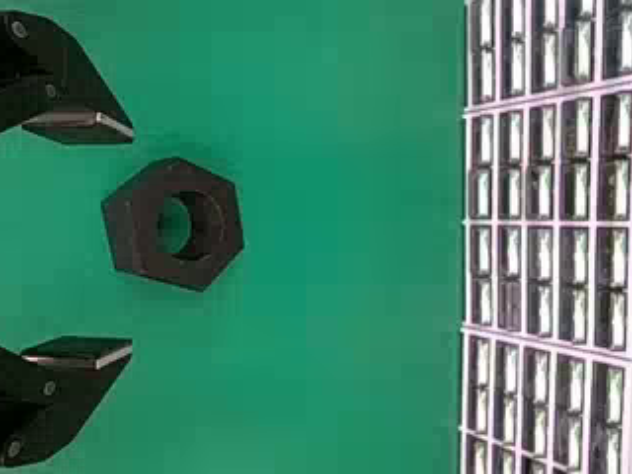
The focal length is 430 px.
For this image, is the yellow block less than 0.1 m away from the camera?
not in frame
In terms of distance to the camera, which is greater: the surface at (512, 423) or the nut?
the surface at (512, 423)
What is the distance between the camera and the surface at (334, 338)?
~0.478 m
